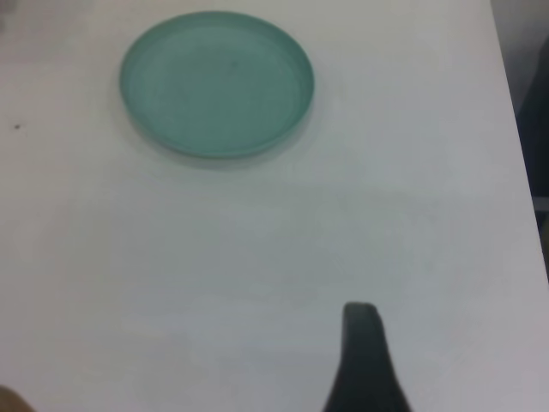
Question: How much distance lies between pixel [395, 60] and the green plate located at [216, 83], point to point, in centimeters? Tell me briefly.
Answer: From pixel [395, 60] to the green plate located at [216, 83] it is 20.8 cm.

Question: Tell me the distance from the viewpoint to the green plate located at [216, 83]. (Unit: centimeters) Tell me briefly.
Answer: The range from the camera to the green plate located at [216, 83] is 56.2 cm.

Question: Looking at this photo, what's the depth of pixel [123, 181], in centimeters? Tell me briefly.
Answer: The camera sees pixel [123, 181] at a depth of 49.7 cm.

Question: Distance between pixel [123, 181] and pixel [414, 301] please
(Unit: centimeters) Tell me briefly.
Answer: The segment joining pixel [123, 181] and pixel [414, 301] has a length of 28.8 cm.

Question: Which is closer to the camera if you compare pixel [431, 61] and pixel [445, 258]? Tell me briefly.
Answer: Between pixel [445, 258] and pixel [431, 61], the nearer to the camera turns out to be pixel [445, 258].

